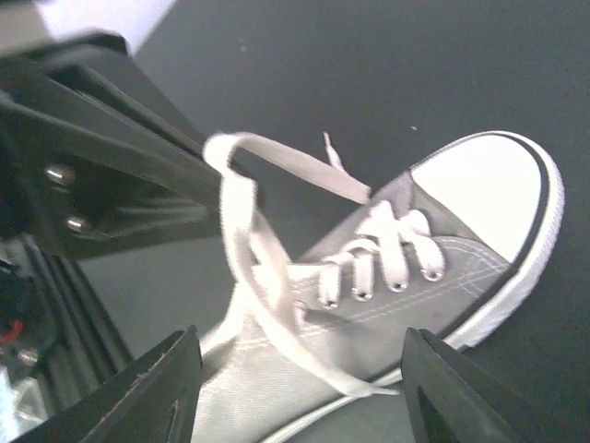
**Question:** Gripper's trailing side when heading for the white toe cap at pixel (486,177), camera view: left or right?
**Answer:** left

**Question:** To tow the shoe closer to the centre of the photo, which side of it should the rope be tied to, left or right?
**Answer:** left

